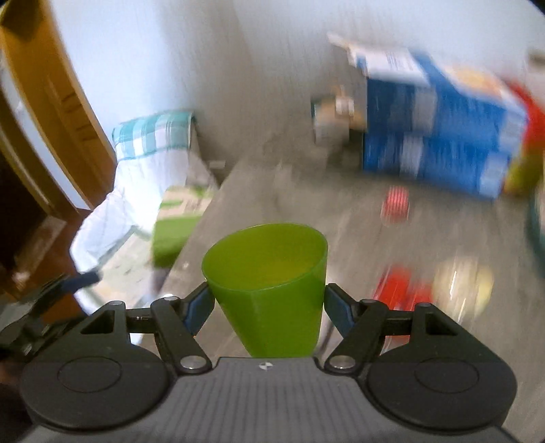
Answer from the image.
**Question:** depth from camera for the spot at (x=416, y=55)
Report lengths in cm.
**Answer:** 42.9 centimetres

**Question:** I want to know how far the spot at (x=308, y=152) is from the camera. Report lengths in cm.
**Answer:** 56.9 centimetres

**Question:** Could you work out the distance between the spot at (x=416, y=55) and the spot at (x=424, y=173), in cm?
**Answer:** 31.3 centimetres

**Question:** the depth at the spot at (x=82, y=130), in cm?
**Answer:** 122.7 centimetres

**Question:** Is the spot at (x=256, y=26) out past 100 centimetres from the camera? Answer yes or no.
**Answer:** no

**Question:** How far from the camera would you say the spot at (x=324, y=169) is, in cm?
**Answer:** 51.6 centimetres

